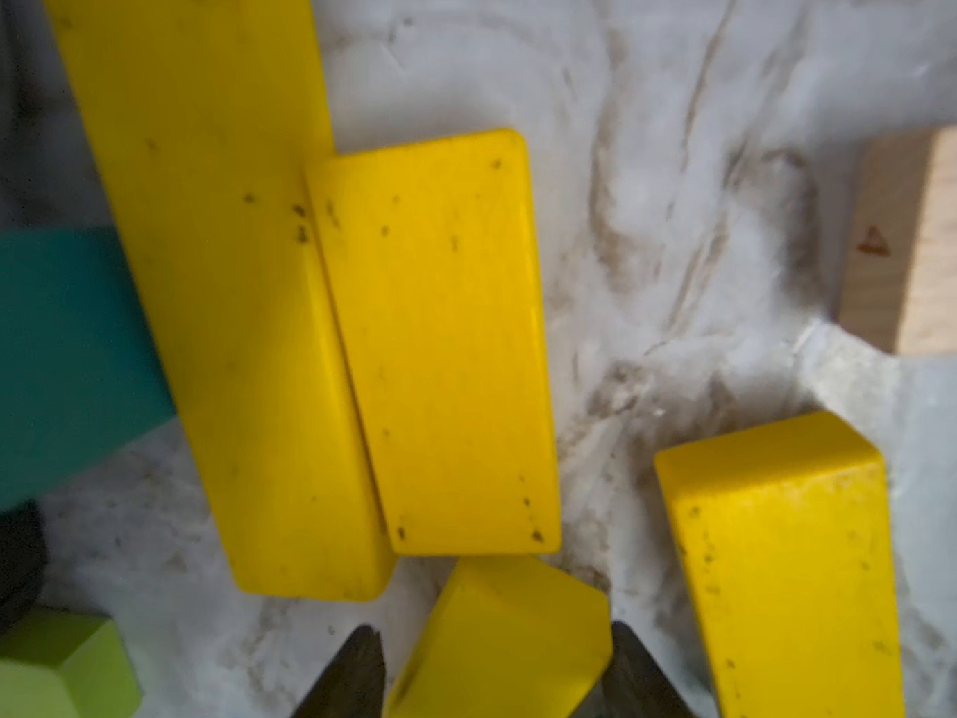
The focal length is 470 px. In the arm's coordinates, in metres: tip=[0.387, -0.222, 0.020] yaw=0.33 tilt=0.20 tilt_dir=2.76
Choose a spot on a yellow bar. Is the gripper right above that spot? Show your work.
Yellow bar: pixel (777, 491)
Where the gripper would land: (499, 620)
Gap right in the image: about 0.042 m
Gap up in the image: about 0.043 m
Image right, in the arm's axes = (cos(yaw), sin(yaw)) = (cos(0.33), sin(0.33)) = (0.946, 0.324)
Image up, in the arm's axes = (-sin(yaw), cos(yaw)) = (-0.324, 0.946)
Move = gap right * image right + gap up * image up = 0.042 * (0.946, 0.324) + 0.043 * (-0.324, 0.946) = (0.026, 0.054) m
New position = tip + move = (0.387, -0.222) + (0.026, 0.054) = (0.413, -0.168) m
Length of the move = sqrt(0.026^2 + 0.054^2) = 0.060 m
Lined up (within 0.02 m)? 0.060 >= 0.02, so no
